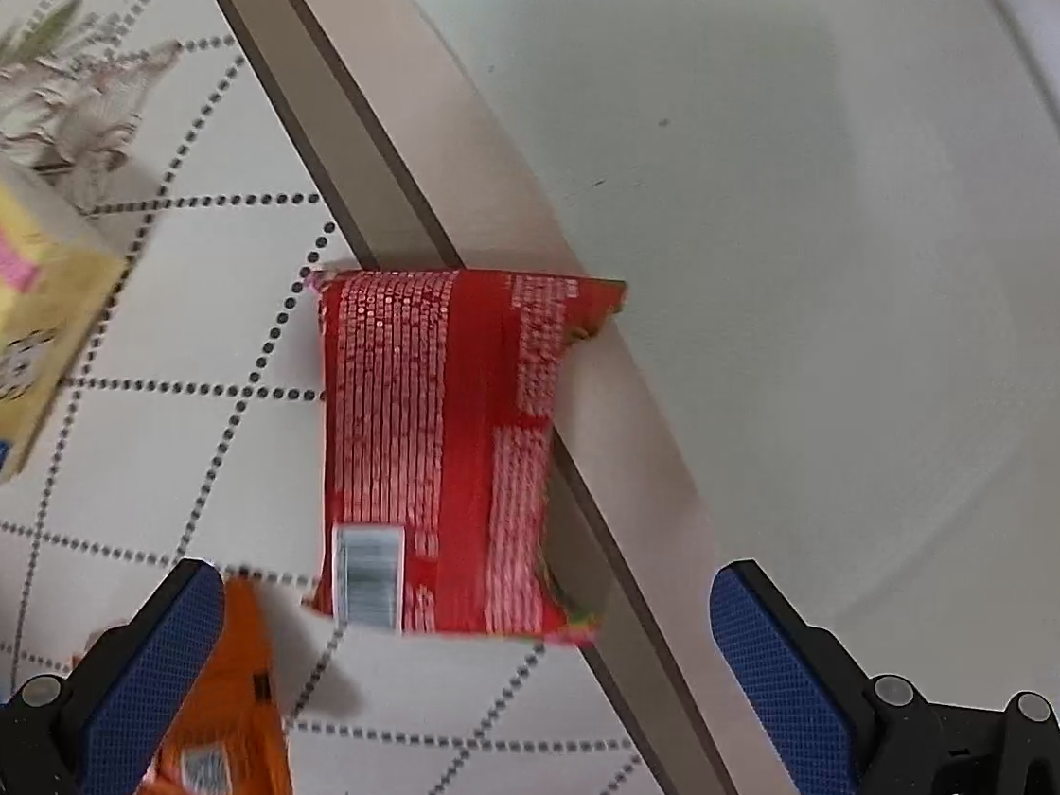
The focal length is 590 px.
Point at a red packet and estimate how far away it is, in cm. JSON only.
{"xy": [442, 367], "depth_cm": 12.7}
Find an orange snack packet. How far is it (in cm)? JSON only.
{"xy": [221, 756], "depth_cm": 12.3}
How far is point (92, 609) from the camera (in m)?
0.164
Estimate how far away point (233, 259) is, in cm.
15.3
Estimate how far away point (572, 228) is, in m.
0.151
